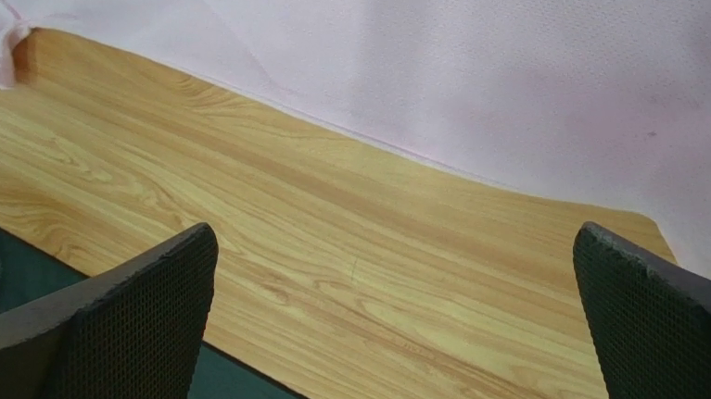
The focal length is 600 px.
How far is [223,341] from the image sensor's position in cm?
35.3

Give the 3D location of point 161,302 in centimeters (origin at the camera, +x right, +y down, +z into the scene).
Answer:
(-3.6, 1.9, 11.8)

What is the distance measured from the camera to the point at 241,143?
0.952 ft

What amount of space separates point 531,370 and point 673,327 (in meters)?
0.165

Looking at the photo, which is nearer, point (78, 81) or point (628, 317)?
point (628, 317)

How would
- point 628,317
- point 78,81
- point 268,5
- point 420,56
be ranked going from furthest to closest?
point 78,81 → point 268,5 → point 420,56 → point 628,317

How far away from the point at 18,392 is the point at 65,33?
30.2cm

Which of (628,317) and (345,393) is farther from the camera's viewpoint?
(345,393)

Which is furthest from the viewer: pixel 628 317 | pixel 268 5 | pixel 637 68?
pixel 268 5

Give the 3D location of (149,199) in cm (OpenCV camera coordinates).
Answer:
(-11.4, -0.1, 34.4)

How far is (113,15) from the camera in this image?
30.6 centimetres

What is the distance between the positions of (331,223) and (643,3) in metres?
0.161

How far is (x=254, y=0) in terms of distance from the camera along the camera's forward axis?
255mm

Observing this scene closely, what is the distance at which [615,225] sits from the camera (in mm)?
207

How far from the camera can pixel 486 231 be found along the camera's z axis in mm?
236

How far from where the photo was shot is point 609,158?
0.655 ft

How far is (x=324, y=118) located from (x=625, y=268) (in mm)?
166

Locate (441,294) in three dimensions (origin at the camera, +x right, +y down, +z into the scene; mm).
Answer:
(38, 41, 259)

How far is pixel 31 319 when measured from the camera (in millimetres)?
92

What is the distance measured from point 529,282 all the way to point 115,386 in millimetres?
171

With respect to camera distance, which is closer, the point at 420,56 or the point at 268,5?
the point at 420,56

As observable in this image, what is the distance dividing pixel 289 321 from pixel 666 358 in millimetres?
239

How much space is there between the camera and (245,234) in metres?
0.312
